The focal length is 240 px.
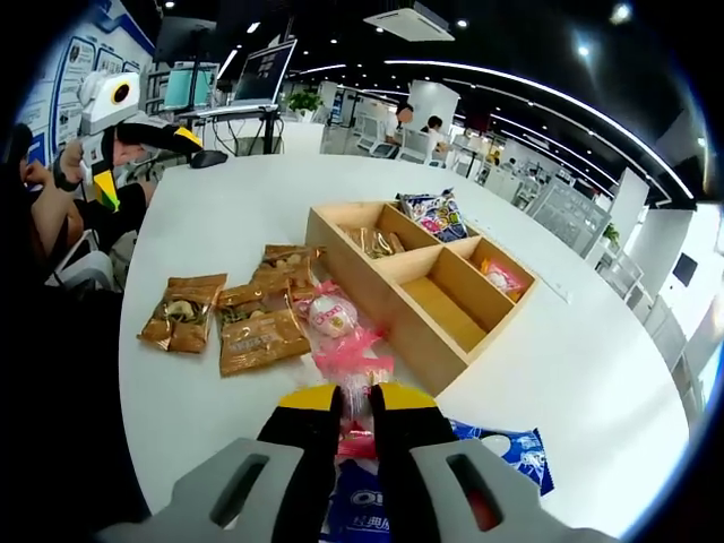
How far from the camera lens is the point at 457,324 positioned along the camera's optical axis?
20.7 centimetres

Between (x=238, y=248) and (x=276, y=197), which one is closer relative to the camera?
(x=238, y=248)

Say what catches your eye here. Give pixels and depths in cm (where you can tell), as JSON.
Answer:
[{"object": "pink marshmallow packet", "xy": [354, 364], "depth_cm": 13.0}, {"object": "wooden tray", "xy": [421, 296]}, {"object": "counter", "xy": [215, 215], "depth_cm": 27.8}]

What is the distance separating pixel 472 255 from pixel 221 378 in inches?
12.42

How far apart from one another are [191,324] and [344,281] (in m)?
0.13

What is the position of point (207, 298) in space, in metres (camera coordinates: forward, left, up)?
(0.156, 0.114, -0.017)

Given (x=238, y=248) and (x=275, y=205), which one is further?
(x=275, y=205)

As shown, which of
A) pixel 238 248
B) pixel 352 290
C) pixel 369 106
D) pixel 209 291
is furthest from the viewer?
pixel 369 106

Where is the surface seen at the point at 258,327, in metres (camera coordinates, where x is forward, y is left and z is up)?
(0.147, 0.066, -0.034)

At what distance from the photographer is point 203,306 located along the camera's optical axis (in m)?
0.15

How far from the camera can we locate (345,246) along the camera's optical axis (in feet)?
0.65

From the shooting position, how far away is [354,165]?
62.3 cm

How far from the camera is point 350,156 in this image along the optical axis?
713 mm

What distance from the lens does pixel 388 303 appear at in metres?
0.17

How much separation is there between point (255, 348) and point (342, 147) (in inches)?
190.93

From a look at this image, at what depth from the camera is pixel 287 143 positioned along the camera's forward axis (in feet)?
5.63

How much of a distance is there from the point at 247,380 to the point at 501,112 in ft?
21.05

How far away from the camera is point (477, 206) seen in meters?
0.60
